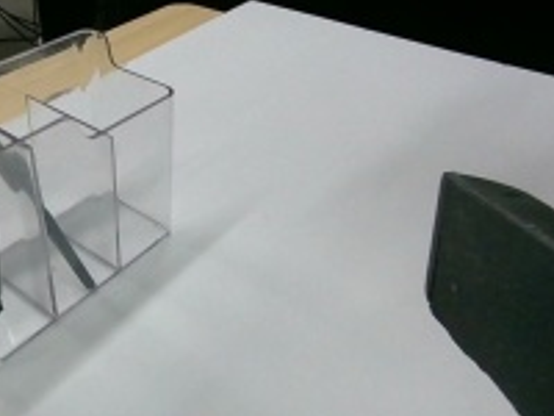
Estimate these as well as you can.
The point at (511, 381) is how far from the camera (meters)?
~0.090 meters
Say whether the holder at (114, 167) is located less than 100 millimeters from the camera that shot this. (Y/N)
N
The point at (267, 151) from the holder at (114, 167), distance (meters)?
~0.161 meters
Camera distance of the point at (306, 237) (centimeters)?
~33.8 centimeters
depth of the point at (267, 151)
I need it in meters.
~0.403 meters
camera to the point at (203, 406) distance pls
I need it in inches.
~9.7 inches
